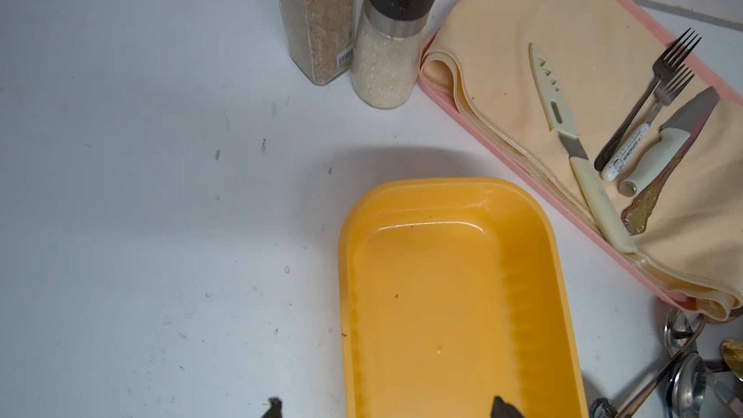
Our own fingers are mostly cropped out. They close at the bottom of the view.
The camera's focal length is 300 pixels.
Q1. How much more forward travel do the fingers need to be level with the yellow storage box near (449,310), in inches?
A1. 6.1 in

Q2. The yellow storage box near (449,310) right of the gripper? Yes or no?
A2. yes

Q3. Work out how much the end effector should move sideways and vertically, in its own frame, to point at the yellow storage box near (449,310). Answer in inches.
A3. 2.2 in to the right and 3.2 in down

